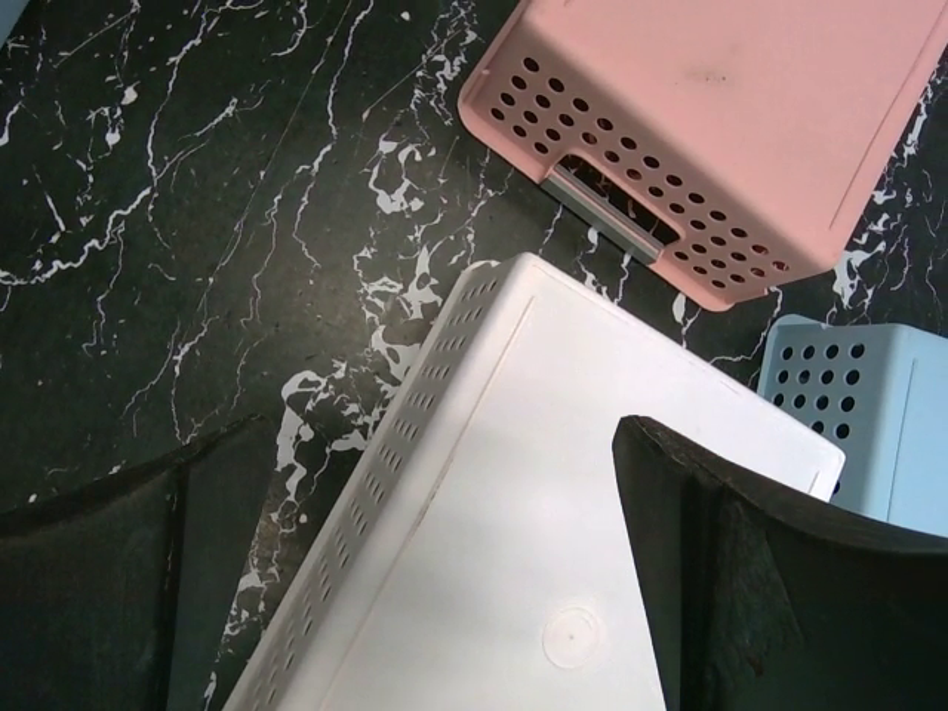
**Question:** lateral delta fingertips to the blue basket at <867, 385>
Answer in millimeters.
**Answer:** right: 214

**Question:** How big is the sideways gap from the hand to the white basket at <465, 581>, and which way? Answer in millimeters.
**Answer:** right: 4

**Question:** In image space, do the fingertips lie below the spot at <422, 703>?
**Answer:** no

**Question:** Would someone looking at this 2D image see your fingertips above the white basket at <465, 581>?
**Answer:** yes

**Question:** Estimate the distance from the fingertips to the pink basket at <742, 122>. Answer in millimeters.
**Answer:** 220

